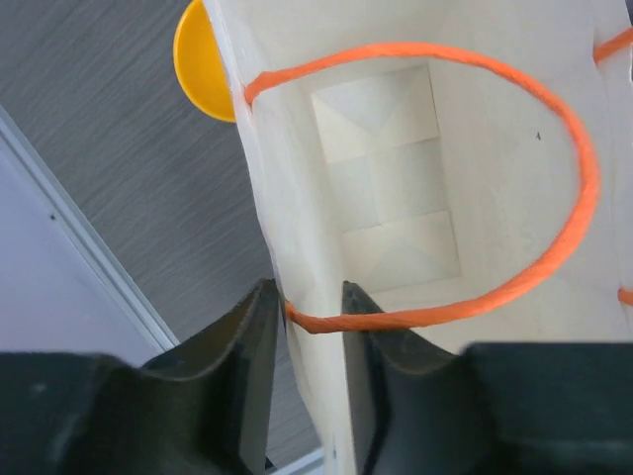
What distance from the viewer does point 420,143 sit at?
1.166 ft

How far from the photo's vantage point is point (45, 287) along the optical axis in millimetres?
431

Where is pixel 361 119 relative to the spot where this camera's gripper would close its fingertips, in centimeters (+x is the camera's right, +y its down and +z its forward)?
(4.3, -12.7, 20.2)

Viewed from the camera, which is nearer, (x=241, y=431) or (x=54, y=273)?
(x=241, y=431)

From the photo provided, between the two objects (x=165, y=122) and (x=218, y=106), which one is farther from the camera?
(x=165, y=122)

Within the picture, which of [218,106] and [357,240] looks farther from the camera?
[357,240]

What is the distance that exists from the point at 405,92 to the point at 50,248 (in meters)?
0.44

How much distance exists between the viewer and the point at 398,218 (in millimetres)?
371

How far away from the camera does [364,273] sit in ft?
1.24

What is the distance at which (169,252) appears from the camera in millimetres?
428

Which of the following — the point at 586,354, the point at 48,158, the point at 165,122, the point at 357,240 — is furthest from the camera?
the point at 48,158

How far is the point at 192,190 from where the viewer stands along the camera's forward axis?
411mm

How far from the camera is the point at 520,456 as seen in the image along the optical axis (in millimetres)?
29

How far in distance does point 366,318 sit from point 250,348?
0.104ft

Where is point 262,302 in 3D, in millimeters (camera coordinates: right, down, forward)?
(-16, 19, 116)

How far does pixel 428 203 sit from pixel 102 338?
401 mm

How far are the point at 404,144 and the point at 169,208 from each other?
252mm

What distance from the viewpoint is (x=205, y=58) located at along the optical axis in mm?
351

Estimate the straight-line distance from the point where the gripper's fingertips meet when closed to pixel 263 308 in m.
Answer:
0.04

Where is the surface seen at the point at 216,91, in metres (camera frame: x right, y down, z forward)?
(-0.093, -0.135, 0.354)

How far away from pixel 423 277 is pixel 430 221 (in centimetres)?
5.5

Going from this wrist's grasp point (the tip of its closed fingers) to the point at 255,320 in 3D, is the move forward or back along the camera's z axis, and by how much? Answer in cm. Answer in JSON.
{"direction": "back", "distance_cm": 4.9}

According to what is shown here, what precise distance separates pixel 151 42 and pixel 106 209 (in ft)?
0.60

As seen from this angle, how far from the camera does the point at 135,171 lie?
416mm

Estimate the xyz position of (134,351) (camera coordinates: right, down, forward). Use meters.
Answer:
(-0.227, 0.139, 0.478)

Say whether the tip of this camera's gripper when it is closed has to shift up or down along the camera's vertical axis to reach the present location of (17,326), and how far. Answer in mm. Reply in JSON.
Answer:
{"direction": "down", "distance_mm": 67}

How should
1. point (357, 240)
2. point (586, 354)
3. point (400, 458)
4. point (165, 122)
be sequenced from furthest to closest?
point (165, 122) > point (357, 240) > point (400, 458) > point (586, 354)
